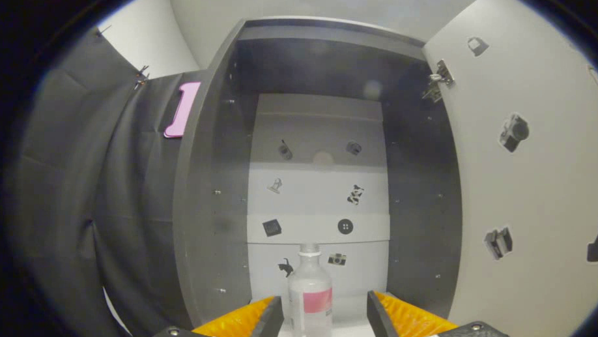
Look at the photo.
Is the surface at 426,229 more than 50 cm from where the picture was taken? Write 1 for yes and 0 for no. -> 0
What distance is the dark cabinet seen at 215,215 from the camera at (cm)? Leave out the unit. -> 29.2
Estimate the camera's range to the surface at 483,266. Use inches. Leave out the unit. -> 6.4
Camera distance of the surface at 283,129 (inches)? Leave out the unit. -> 22.9
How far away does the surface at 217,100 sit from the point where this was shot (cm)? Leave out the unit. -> 28.4
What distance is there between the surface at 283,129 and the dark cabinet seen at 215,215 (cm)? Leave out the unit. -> 36.4
